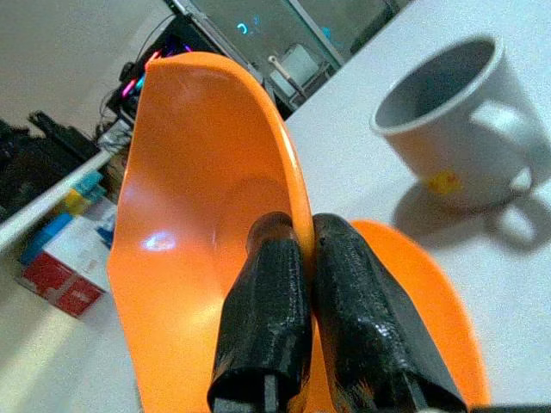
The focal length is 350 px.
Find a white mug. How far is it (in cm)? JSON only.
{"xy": [456, 129], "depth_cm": 18.0}
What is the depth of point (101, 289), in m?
0.934
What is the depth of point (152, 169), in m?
0.195
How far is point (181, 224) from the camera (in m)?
0.205
